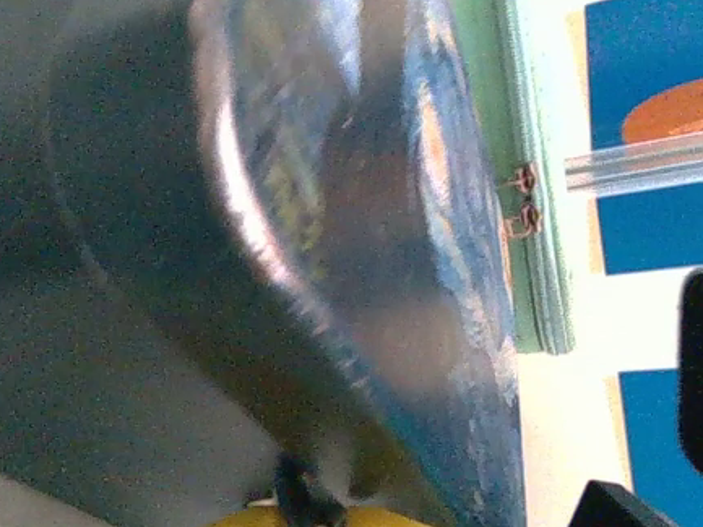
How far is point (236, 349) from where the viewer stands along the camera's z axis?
0.198 ft

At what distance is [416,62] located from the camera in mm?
98

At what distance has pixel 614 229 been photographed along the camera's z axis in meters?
0.770

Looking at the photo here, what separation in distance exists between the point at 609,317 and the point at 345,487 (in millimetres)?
715

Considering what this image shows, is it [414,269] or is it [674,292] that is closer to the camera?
[414,269]

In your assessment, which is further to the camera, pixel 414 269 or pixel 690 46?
pixel 690 46

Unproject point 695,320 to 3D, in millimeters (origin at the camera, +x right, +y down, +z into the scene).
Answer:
(60, 10, 115)

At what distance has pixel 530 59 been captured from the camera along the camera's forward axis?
0.264 m

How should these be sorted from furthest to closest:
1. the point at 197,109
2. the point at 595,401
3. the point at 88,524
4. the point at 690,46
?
1. the point at 595,401
2. the point at 690,46
3. the point at 88,524
4. the point at 197,109

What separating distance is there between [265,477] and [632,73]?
641mm

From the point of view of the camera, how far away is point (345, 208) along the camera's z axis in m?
0.067

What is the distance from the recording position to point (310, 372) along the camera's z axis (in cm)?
6.3

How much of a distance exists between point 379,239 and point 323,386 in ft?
0.063

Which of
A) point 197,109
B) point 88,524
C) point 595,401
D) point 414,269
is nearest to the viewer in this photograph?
point 197,109

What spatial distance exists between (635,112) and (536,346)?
1.605 feet

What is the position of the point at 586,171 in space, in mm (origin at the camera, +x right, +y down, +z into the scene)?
(274, -107, 778)

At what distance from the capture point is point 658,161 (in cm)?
75.5

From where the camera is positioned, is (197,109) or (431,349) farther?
(431,349)

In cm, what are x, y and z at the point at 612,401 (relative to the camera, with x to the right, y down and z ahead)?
(28.4, 15.1, 71.0)

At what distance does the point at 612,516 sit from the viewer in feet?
0.466

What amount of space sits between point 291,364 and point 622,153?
0.777m

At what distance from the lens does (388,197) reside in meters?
0.079

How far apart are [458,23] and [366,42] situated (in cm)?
20.3
